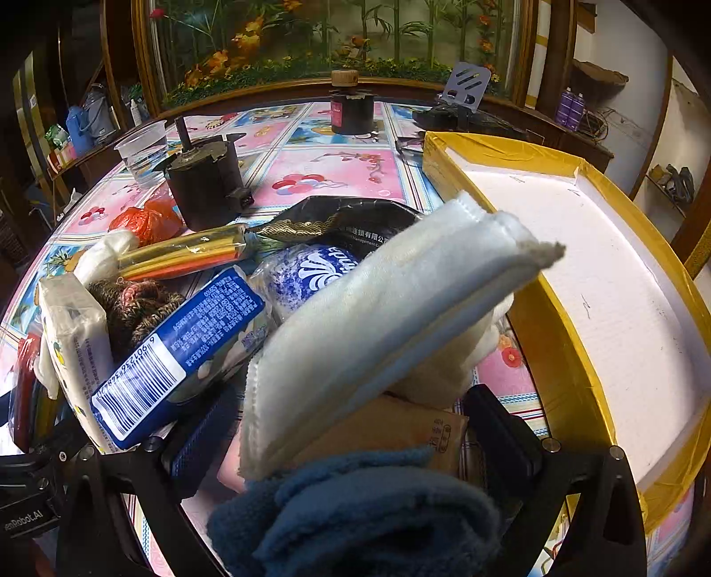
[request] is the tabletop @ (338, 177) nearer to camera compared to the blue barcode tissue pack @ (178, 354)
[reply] No.
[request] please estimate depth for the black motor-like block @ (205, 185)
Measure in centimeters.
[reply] 15.9 cm.
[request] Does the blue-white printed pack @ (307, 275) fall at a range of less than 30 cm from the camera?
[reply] Yes.
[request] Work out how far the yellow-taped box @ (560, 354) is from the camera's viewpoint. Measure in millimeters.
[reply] 88 mm.
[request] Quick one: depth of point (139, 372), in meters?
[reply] 0.066 m.
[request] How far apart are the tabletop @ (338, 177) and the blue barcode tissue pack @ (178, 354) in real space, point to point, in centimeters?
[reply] 21.2 cm.
